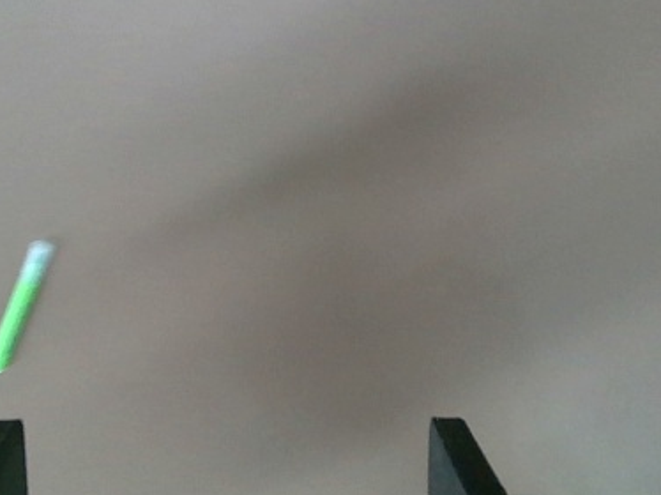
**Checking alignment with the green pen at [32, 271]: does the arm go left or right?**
left

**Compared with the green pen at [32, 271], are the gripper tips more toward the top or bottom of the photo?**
bottom

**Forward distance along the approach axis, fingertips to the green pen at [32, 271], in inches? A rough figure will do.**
15

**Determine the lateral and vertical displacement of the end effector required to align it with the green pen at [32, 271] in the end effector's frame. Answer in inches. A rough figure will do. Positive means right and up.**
[-7, -2]

